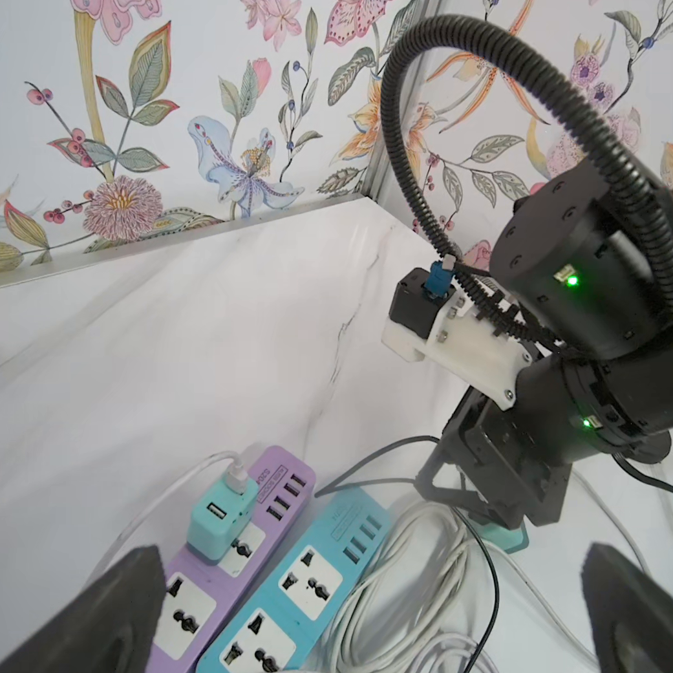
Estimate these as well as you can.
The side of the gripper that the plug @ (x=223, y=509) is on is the left.
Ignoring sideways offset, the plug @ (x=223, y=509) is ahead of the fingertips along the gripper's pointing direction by 5.1 inches.
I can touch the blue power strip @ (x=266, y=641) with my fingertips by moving 2.6 inches to the left, 7.5 inches down and 3.6 inches forward.
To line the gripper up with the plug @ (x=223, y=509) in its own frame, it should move 3.7 inches to the left and 5.0 inches down.
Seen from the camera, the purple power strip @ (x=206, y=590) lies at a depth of 10.7 inches.
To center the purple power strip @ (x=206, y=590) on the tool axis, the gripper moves 4.2 inches to the left and 6.8 inches down.
